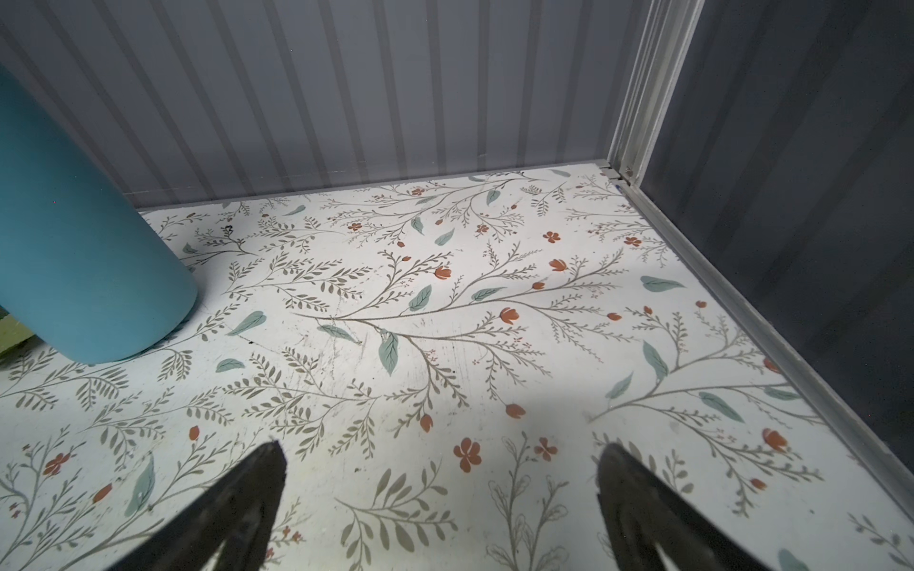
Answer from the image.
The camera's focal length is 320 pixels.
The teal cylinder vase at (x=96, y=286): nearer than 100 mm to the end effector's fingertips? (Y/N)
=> N
